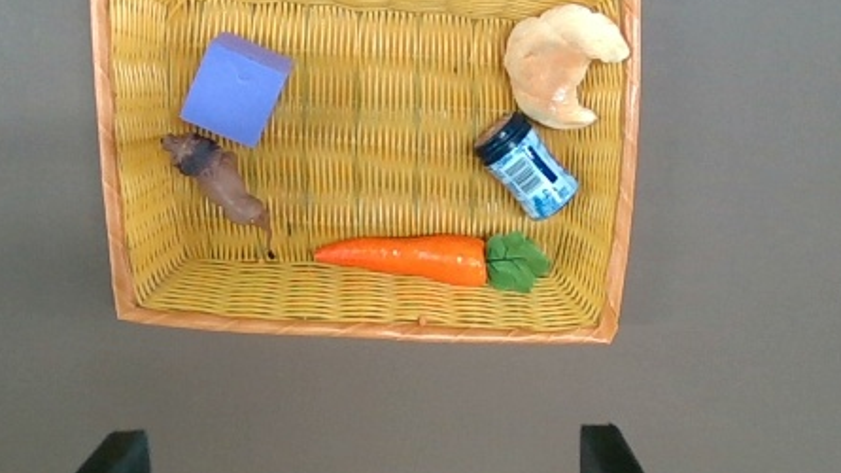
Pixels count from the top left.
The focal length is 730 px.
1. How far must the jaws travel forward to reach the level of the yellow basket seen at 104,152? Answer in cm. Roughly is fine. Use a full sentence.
Along where the gripper points, the separation between its tips and the yellow basket seen at 104,152 is 38 cm.
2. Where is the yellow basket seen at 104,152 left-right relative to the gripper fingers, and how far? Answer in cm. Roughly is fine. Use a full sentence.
The TCP must translate sideways to align with the yellow basket seen at 104,152, by 21 cm left.
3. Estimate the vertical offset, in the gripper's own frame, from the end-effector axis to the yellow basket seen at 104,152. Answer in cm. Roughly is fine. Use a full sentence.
Viewed through the wrist-mounted camera, the yellow basket seen at 104,152 is displaced vertically from the gripper's boresight by 3 cm up.
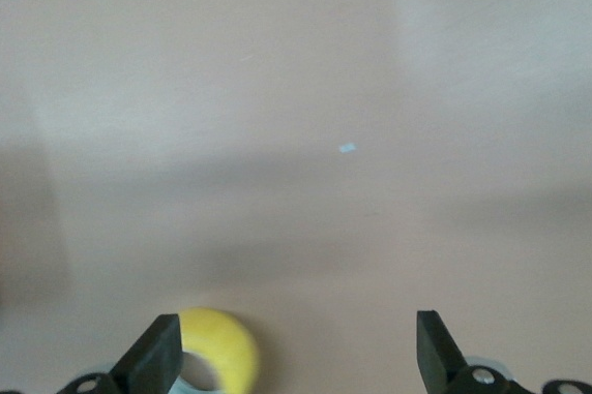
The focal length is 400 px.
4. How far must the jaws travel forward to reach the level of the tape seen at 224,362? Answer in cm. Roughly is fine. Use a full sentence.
Along where the gripper points, the separation between its tips and the tape seen at 224,362 is 18 cm.
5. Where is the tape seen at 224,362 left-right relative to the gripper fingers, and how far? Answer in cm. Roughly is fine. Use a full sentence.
The TCP must translate sideways to align with the tape seen at 224,362, by 8 cm left.
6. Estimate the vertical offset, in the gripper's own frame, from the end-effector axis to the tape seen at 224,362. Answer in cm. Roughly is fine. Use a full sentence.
Viewed through the wrist-mounted camera, the tape seen at 224,362 is displaced vertically from the gripper's boresight by 13 cm down.
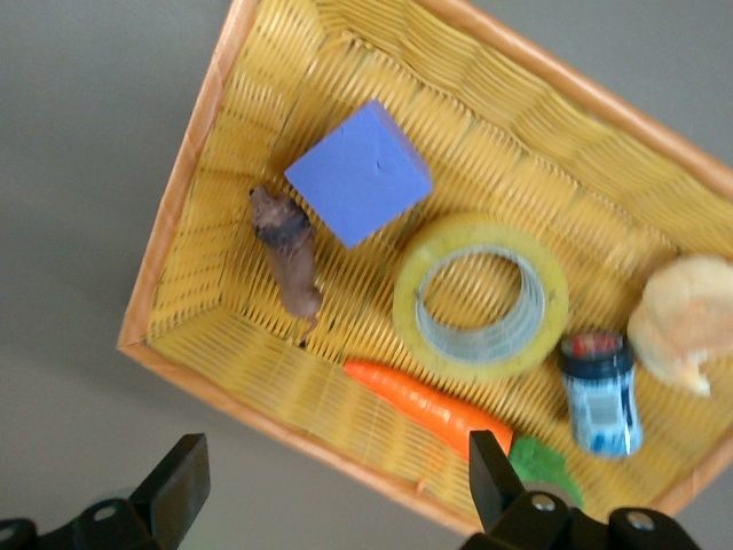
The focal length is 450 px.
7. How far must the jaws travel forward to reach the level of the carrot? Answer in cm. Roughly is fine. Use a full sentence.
Along where the gripper points, the separation between its tips and the carrot is 17 cm.
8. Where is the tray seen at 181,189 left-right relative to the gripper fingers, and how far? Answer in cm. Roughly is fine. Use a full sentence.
The TCP must translate sideways to align with the tray, by 10 cm left.
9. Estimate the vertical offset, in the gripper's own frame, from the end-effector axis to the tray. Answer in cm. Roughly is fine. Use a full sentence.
Viewed through the wrist-mounted camera, the tray is displaced vertically from the gripper's boresight by 10 cm up.
